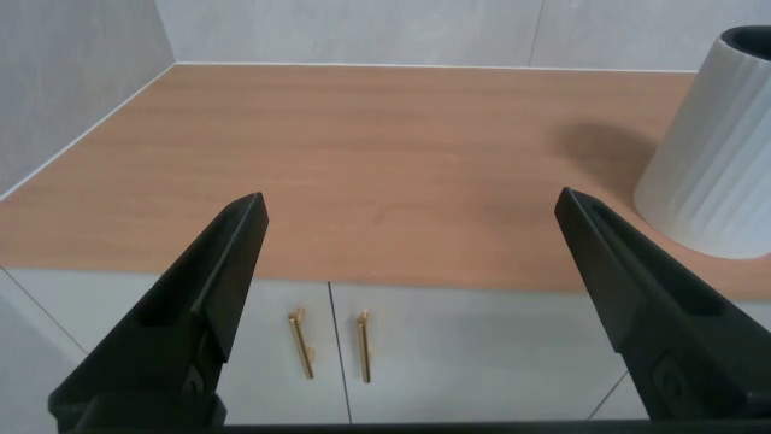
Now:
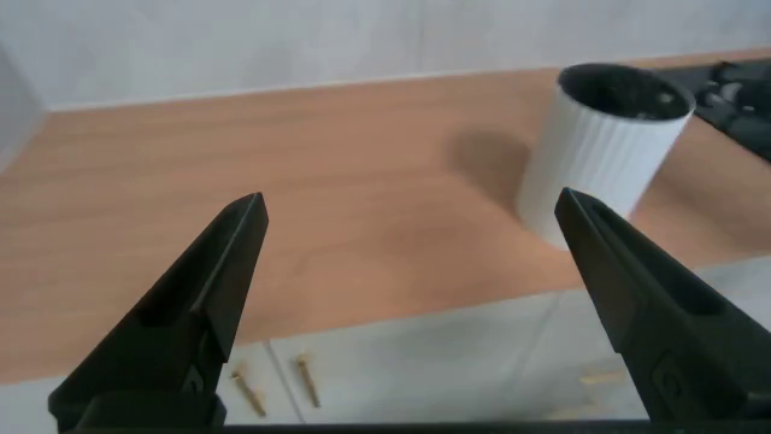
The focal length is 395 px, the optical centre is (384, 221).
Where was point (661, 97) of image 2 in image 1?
out of view
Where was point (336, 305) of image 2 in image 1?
[411, 259]
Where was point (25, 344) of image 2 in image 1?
[112, 238]
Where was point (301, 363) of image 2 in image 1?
[361, 321]
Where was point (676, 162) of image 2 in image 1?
out of view
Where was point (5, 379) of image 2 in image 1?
[89, 263]
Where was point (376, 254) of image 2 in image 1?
[462, 219]
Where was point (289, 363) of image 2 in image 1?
[348, 319]
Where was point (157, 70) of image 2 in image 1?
[273, 35]
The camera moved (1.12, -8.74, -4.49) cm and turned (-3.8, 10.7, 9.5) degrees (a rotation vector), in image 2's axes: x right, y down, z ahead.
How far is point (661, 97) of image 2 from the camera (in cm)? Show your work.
Match in image 1: out of view, so can't triangulate
Depth ≈ 45.9 cm
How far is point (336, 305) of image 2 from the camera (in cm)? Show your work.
Match in image 1: (411, 259)
Lens distortion: small
Without the rotation = (411, 259) rotated by (3.8, -10.7, -9.5) degrees = (341, 234)
Disparity in y = 234 - 305 = -71 px
Pixels from centre = 234 - 221 = 13 px
Depth = (focal length × move down - pixels from centre × move ahead) / disparity = (395 × (-8.74) - 13 × (-4.49)) / (-71) = (-3452.3 - (-58.37)) / (-71) = -3393.93 / (-71) = 47.8 cm
